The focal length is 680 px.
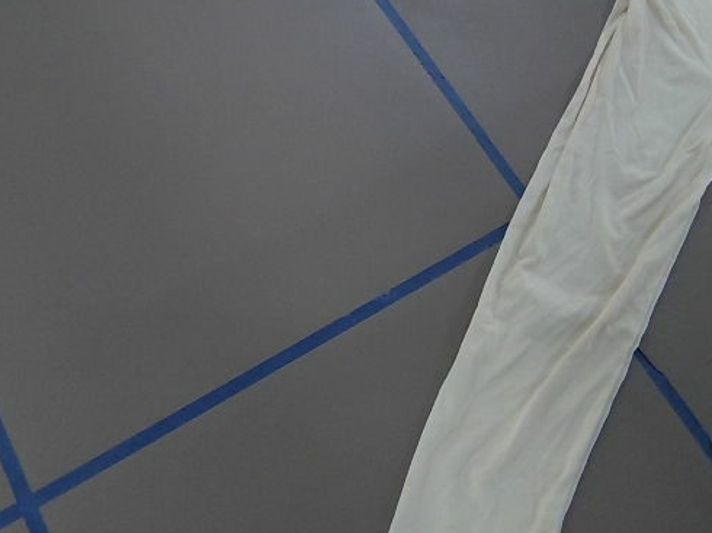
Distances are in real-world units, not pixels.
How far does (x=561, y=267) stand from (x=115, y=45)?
393 millimetres

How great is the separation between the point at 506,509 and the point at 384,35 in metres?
0.378

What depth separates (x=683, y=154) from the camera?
20.98 inches

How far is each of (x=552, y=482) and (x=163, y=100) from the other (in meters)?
0.400

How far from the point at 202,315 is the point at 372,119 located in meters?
0.202

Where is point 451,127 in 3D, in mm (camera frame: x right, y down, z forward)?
(76, -111, 535)

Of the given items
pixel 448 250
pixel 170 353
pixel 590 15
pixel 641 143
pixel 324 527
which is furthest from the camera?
pixel 590 15

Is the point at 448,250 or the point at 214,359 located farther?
the point at 448,250

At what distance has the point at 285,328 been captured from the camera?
0.476 metres

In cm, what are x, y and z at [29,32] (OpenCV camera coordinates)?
(-26.4, -18.9, 54.4)

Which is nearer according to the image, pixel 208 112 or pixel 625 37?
pixel 208 112

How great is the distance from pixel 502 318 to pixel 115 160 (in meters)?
0.310

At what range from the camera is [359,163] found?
1.709ft

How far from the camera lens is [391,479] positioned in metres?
0.448

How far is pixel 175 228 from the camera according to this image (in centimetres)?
49.6

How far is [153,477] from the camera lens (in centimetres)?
44.0

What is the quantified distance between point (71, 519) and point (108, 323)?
126 millimetres

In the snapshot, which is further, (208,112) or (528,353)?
(208,112)

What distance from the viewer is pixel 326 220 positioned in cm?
50.4

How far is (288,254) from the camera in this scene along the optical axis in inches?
19.44

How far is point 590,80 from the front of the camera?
55.2 centimetres

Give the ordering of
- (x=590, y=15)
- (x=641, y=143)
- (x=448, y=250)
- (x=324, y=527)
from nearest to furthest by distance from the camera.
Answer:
1. (x=324, y=527)
2. (x=448, y=250)
3. (x=641, y=143)
4. (x=590, y=15)

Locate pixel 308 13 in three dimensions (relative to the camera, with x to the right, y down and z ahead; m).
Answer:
(-0.040, -0.213, 0.564)
